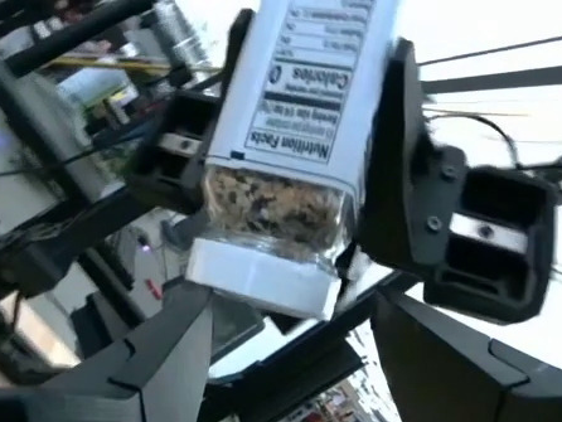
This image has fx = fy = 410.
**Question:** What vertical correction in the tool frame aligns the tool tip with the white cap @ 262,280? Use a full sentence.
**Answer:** For the arm to point straight at the white cap @ 262,280, its up/down shift in the gripper's own frame is 5 mm up.

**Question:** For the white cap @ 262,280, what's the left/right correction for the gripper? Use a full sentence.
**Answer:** The left/right gap between the gripper fingers and the white cap @ 262,280 measures 9 mm left.

